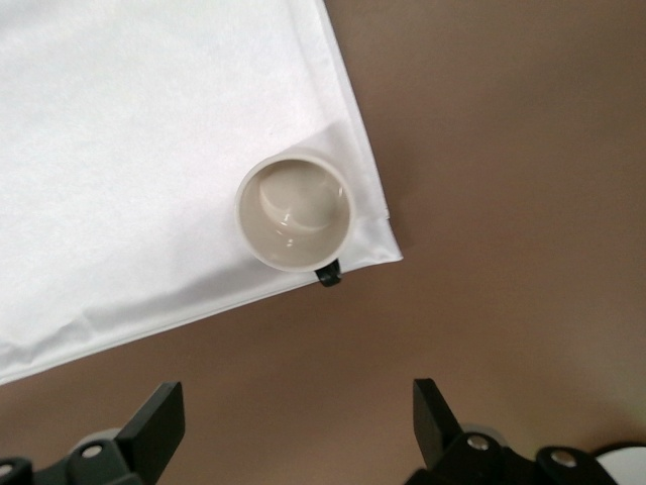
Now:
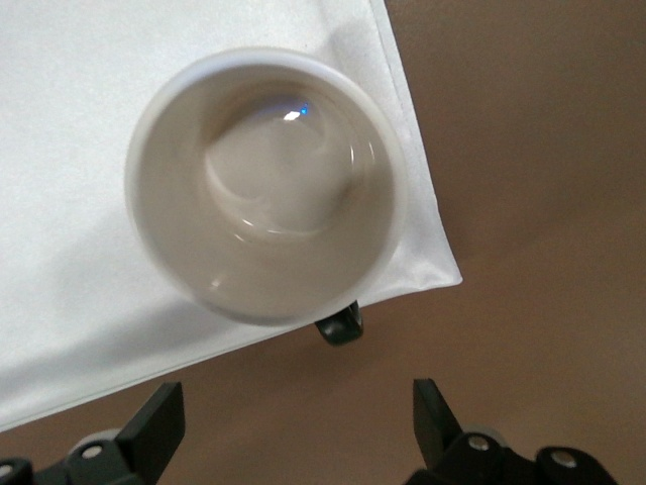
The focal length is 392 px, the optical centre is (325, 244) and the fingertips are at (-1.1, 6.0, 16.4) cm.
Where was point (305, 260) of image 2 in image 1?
[313, 243]
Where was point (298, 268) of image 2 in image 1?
[309, 247]
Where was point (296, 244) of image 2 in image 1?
[308, 234]
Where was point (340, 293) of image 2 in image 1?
[328, 256]
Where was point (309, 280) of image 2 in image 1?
[314, 252]
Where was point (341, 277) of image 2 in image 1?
[329, 249]
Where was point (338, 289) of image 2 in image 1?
[327, 254]
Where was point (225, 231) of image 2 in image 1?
[270, 227]
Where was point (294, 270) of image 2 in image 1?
[307, 248]
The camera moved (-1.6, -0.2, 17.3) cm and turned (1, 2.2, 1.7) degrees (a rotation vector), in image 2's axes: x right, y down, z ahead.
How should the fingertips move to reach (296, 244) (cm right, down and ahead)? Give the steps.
Match in image 1: (308, 234)
Lens distortion: small
Without the rotation = (308, 234) rotated by (-1, -2.2, -1.7) degrees = (293, 242)
Disparity in x = 293 − 296 = -3 px, too small to triangulate
Depth ≈ 21.8 cm
Right of the camera = (x − centre x) × depth / focal length = (296 − 325) × 21.8 / 392 = -1.6 cm
Down from the camera = (y − centre y) × depth / focal length = (244 − 244) × 21.8 / 392 = 0.0 cm
Offset = (right, down, depth) − fingertips = (-1.6, 0.0, 21.8) − (-1.1, 6.0, 16.4) = (-0.5, -6.0, 5.4) cm
If I closed now, would that point be between the fingertips? no
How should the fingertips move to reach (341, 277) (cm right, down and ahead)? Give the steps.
Match in image 1: (329, 249)
Lens distortion: small
Without the rotation = (329, 249) rotated by (-1, -2.2, -1.7) degrees = (314, 256)
Disparity in x = 314 − 341 = -27 px
Pixels from centre = 314 − 325 = -11 px
Depth = (focal length × move right − pixels from centre × move ahead) / disparity = (392 × (-1.6) − (-11) × 17.3) / (-27) = (-627.2 − (-190.3)) / (-27) = -436.9 / (-27) = 16.2 cm
Right of the camera = (x − centre x) × depth / focal length = (341 − 325) × 16.2 / 392 = 0.7 cm
Down from the camera = (y − centre y) × depth / focal length = (277 − 244) × 16.2 / 392 = 1.4 cm
Offset = (right, down, depth) − fingertips = (0.7, 1.4, 16.2) − (-1.1, 6.0, 16.4) = (1.8, -4.6, -0.2) cm
If I closed now, would that point be between the fingertips? no
